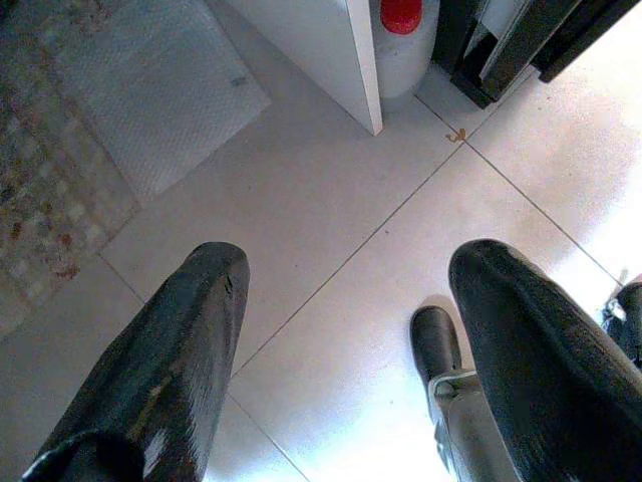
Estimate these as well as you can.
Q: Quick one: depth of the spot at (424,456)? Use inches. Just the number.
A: 25.0
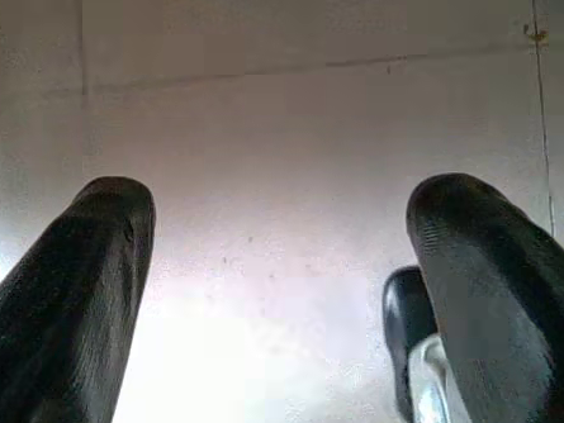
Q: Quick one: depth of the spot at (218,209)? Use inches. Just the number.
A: 25.3
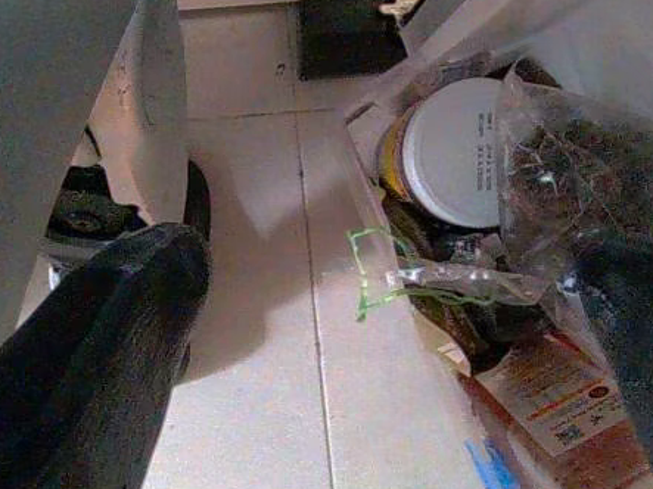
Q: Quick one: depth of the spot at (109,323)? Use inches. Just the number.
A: 2.8
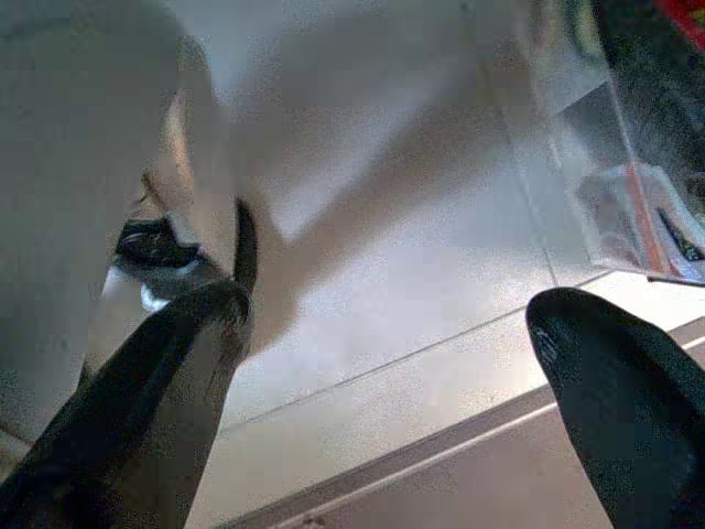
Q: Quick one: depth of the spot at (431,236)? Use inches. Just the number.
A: 22.3
